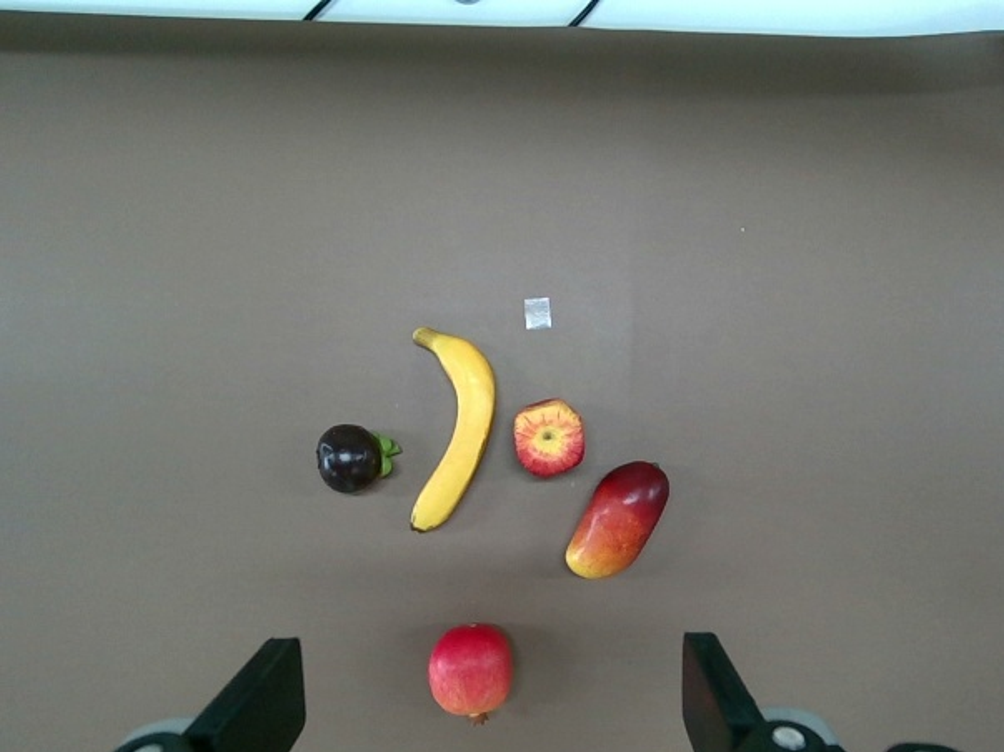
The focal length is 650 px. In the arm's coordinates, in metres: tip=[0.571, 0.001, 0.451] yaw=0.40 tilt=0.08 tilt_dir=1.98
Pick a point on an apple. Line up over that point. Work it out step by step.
Apple: pixel (550, 428)
Spot straight below the gripper: (529, 469)
Gap right in the picture ≈ 0.020 m
Gap up in the picture ≈ 0.042 m
Picture right, in the arm's axes = (cos(yaw), sin(yaw)) = (cos(0.40), sin(0.40)) = (0.921, 0.389)
Picture up, in the arm's axes = (-sin(yaw), cos(yaw)) = (-0.389, 0.921)
Move = gap right · picture right + gap up · picture up = 0.020 · (0.921, 0.389) + 0.042 · (-0.389, 0.921) = (0.002, 0.046) m
New position = tip + move = (0.571, 0.001) + (0.002, 0.046) = (0.573, 0.047) m
Length of the move = √(0.002² + 0.046²) = 0.046 m
Lined up to begin with (within 0.02 m)? 0.046 ≥ 0.02, so no
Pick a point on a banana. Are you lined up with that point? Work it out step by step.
Banana: pixel (468, 370)
Spot straight below the gripper: (529, 469)
Gap right in the picture ≈ -0.054 m
Gap up in the picture ≈ 0.096 m
Picture right, in the arm's axes = (cos(yaw), sin(yaw)) = (cos(0.40), sin(0.40)) = (0.921, 0.389)
Picture up, in the arm's axes = (-sin(yaw), cos(yaw)) = (-0.389, 0.921)
Move = gap right · picture right + gap up · picture up = -0.054 · (0.921, 0.389) + 0.096 · (-0.389, 0.921) = (-0.087, 0.067) m
New position = tip + move = (0.571, 0.001) + (-0.087, 0.067) = (0.484, 0.068) m
Length of the move = √((-0.087)² + 0.067²) = 0.110 m
Lined up (within 0.02 m)? 0.110 ≥ 0.02, so no
